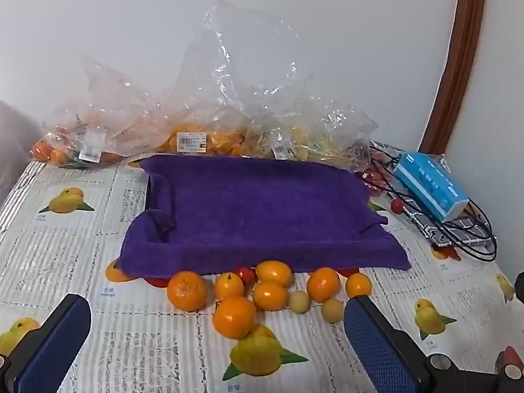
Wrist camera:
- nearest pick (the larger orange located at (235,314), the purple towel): the larger orange
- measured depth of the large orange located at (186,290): 30 centimeters
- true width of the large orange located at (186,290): 4 centimeters
